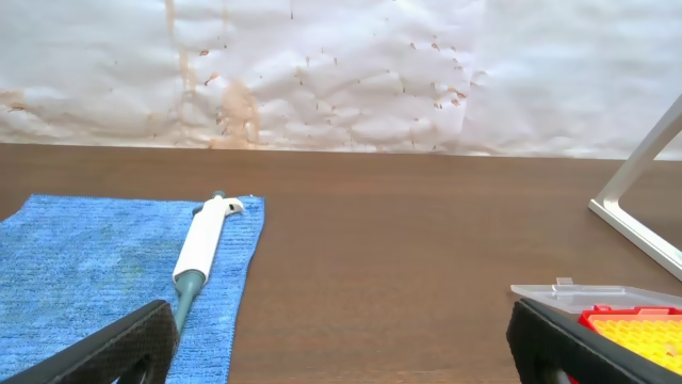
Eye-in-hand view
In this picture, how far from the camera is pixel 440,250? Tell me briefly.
It's about 39.5 centimeters away.
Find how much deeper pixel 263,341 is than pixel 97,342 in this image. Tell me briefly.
Pixel 263,341 is farther by 20.6 centimeters.
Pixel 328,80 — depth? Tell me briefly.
About 56.8 centimeters from the camera.
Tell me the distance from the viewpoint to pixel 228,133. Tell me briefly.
60.2 centimeters or so.
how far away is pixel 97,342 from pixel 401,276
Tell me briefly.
I'd say 31.0 centimeters.
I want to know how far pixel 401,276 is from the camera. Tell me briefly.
35.5 centimeters or so.
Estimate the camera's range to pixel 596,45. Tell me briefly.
I'd say 56.6 centimeters.
